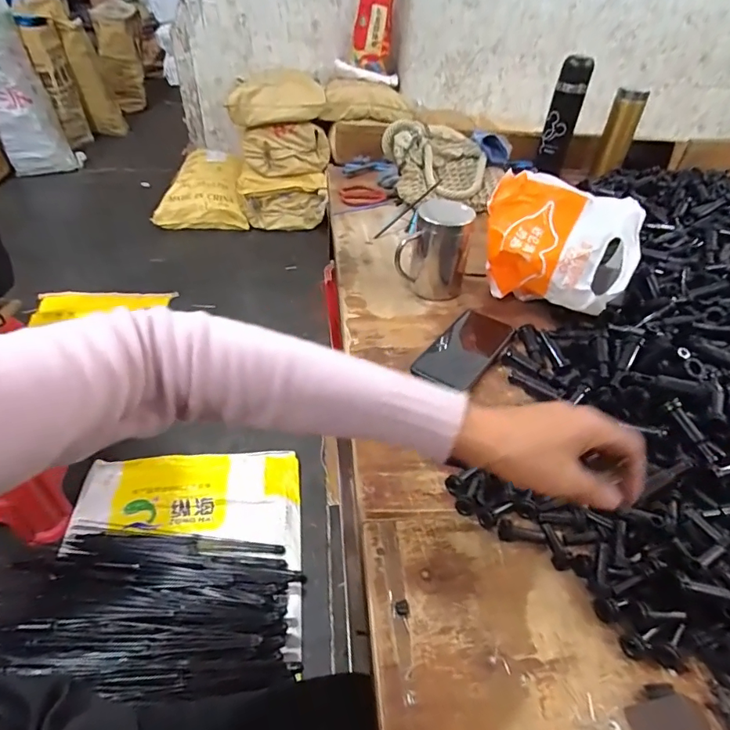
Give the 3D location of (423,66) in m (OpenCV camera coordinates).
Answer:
(0.276, -1.411, 2.210)

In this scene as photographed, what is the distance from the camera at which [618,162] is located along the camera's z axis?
3.302 feet

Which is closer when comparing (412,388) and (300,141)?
(412,388)

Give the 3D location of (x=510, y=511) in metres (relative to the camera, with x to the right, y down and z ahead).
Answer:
(0.132, 0.133, 0.423)

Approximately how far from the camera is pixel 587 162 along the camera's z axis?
1066 mm

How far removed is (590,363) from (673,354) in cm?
8.4

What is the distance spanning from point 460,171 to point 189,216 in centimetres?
166.1

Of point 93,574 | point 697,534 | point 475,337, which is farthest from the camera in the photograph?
point 93,574

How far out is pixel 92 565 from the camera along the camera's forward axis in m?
1.043

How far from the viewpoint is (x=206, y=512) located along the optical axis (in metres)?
1.194

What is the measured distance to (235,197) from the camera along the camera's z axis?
88.48 inches

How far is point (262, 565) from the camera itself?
1.080 meters

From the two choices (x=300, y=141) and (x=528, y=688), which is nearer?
(x=528, y=688)

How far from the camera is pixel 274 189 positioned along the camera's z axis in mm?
2194

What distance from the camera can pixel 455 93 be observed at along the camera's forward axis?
87.56 inches

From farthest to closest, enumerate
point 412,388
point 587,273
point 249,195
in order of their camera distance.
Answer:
point 249,195
point 587,273
point 412,388

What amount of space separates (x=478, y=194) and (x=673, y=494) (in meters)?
0.639

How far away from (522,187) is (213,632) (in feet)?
3.164

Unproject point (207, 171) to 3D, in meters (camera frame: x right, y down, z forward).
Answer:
(-0.806, -0.986, 2.386)

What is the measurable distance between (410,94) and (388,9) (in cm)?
35.1

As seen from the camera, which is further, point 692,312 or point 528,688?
point 692,312

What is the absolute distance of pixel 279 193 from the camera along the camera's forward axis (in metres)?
2.207

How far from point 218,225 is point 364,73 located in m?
0.999
